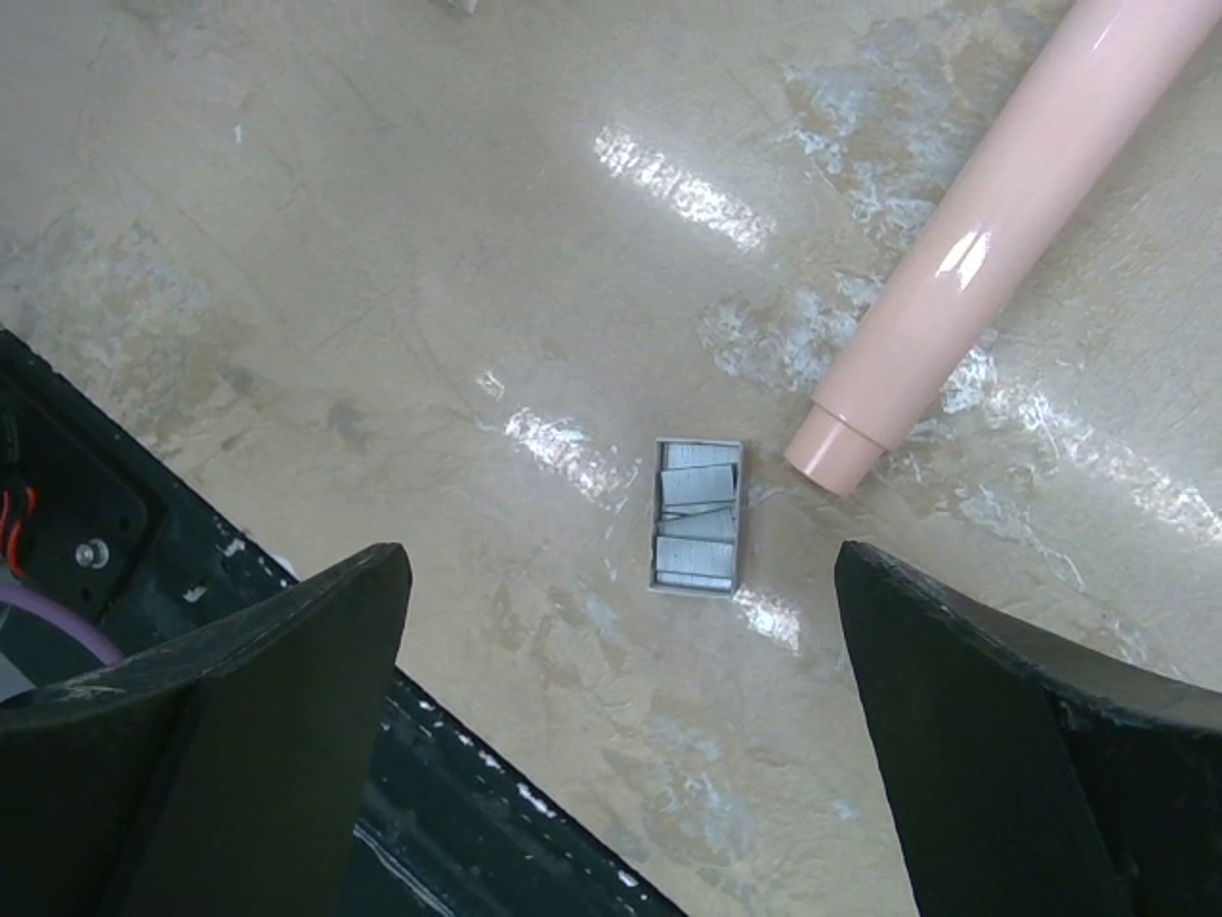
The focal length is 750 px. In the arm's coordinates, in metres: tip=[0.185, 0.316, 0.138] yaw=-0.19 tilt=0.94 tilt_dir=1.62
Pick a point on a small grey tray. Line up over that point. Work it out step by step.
Small grey tray: at (697, 478)
Where the gripper would land: (722, 530)
Offset right in the image ~ -0.008 m
Offset up in the image ~ 0.017 m
Image right, in the arm's axes = (cos(yaw), sin(yaw)) = (cos(-0.19), sin(-0.19)) = (0.982, -0.189)
Image up, in the arm's axes = (-sin(yaw), cos(yaw)) = (0.189, 0.982)
Move = offset right * image right + offset up * image up = -0.008 * (0.982, -0.189) + 0.017 * (0.189, 0.982) = (-0.005, 0.018) m
New position = tip + move = (0.185, 0.316) + (-0.005, 0.018) = (0.180, 0.334) m
Length of the move = sqrt((-0.005)**2 + 0.018**2) = 0.019 m
Lined up already (within 0.02 m)? 0.019 < 0.02, so yes
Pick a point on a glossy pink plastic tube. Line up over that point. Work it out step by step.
Glossy pink plastic tube: at (1117, 52)
Where the gripper would land: (722, 530)
Offset right in the image ~ 0.112 m
Offset up in the image ~ 0.129 m
Image right, in the arm's axes = (cos(yaw), sin(yaw)) = (cos(-0.19), sin(-0.19)) = (0.982, -0.189)
Image up, in the arm's axes = (-sin(yaw), cos(yaw)) = (0.189, 0.982)
Move = offset right * image right + offset up * image up = 0.112 * (0.982, -0.189) + 0.129 * (0.189, 0.982) = (0.134, 0.106) m
New position = tip + move = (0.185, 0.316) + (0.134, 0.106) = (0.319, 0.422) m
Length of the move = sqrt(0.134**2 + 0.106**2) = 0.171 m
Lined up already (within 0.02 m)? 0.171 >= 0.02, so no
